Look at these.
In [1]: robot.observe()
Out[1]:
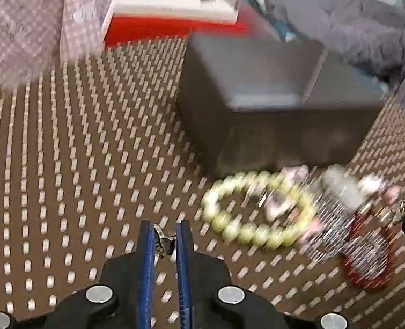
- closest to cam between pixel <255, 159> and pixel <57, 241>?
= pixel <57, 241>
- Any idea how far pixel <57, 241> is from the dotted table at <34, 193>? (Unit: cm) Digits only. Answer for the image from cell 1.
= 3.8
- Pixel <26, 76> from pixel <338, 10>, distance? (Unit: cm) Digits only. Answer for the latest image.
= 130.3
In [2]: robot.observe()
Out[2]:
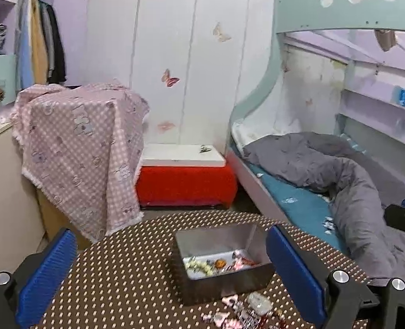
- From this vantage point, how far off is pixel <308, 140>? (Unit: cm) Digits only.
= 161.6
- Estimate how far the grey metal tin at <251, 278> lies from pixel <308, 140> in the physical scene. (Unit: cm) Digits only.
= 152.5
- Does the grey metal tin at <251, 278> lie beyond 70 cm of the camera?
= no
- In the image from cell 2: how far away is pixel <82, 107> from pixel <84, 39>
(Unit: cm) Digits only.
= 77.0
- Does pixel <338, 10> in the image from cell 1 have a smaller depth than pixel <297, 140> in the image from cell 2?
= yes
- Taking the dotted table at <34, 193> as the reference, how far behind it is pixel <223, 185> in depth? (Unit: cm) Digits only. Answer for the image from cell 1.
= 3.4
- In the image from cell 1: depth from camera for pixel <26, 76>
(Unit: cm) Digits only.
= 88.1
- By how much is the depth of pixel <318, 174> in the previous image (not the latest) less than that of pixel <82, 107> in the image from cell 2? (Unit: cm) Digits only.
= 60.9
